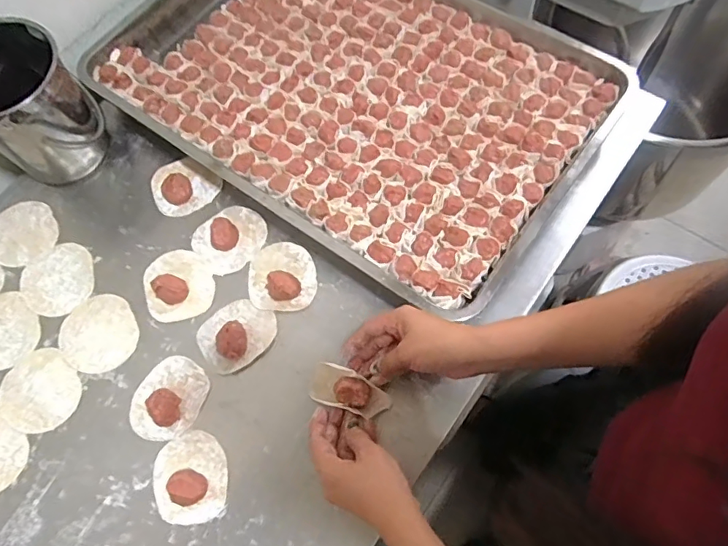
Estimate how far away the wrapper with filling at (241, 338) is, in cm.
54.2
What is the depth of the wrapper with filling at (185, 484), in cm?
49.1
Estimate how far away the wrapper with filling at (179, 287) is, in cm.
56.7
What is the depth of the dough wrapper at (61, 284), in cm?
58.2
